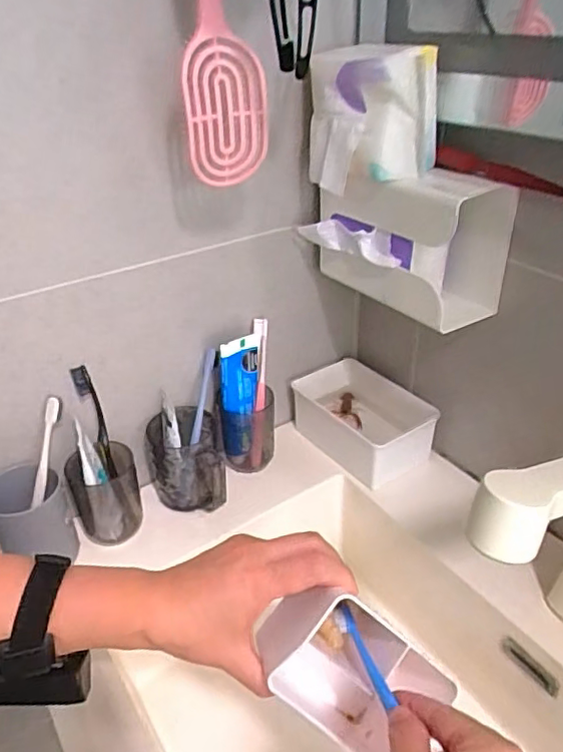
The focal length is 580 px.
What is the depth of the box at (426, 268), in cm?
60.9
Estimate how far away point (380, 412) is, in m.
0.721
